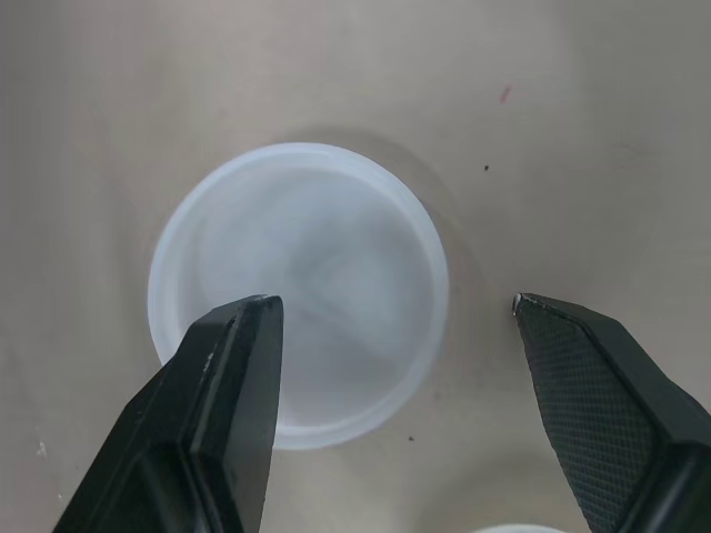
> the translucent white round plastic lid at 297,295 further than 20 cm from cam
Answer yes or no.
No.
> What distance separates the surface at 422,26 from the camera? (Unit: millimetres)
~107 mm.
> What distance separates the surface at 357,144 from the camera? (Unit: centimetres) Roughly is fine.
~10 cm.
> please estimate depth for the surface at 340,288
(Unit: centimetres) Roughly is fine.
~10 cm.
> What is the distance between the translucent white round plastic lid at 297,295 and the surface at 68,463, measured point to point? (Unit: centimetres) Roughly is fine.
~7 cm.
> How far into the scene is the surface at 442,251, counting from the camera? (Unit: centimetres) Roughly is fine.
~10 cm.
